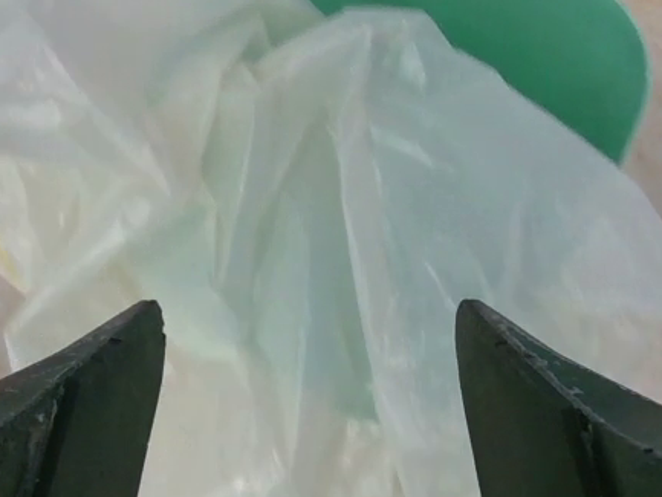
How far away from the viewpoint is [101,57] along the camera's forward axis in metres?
0.23

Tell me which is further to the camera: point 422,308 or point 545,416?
point 422,308

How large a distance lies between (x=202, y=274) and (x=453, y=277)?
99mm

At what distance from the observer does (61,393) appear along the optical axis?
0.09 meters

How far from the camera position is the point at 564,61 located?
278mm

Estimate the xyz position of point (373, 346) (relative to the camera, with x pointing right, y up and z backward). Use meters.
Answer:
(0.015, -0.034, -0.233)

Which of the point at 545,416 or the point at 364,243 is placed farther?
the point at 364,243

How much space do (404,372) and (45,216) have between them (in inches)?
6.37

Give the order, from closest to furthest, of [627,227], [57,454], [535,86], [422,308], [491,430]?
[57,454] < [491,430] < [627,227] < [422,308] < [535,86]

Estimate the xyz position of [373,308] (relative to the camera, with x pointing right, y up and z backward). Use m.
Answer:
(0.015, -0.021, -0.237)

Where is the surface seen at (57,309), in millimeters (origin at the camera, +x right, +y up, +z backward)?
(-106, -24, -255)

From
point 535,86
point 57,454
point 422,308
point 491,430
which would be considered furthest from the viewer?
point 535,86

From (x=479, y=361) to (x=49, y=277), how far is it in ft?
0.63

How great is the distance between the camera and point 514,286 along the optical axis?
0.687 feet

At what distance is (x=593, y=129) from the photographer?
0.860 ft

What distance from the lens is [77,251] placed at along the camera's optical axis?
0.841ft

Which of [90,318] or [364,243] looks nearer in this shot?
[364,243]

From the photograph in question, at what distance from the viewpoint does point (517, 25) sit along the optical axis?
0.29 meters

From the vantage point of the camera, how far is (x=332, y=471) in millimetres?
253

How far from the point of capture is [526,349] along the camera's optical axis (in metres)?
0.11

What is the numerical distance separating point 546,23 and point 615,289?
13.6 cm

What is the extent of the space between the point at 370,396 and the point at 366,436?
18 mm

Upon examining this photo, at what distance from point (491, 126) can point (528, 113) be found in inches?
0.56
